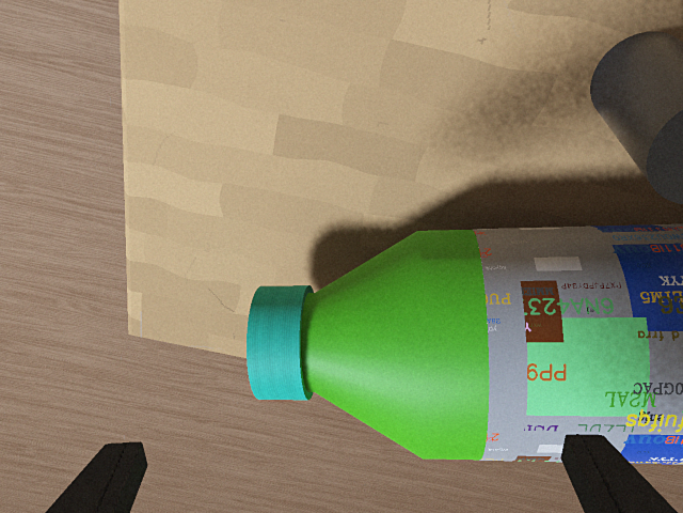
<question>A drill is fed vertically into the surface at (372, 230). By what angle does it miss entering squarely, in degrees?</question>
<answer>About 0°.</answer>
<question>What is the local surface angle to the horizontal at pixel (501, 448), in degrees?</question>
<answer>About 11°.</answer>
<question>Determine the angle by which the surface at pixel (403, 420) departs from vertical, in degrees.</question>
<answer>About 60°.</answer>
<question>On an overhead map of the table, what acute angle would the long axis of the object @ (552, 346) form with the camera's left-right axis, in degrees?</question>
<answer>About 5°.</answer>
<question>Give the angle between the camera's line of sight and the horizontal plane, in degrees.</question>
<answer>About 54°.</answer>
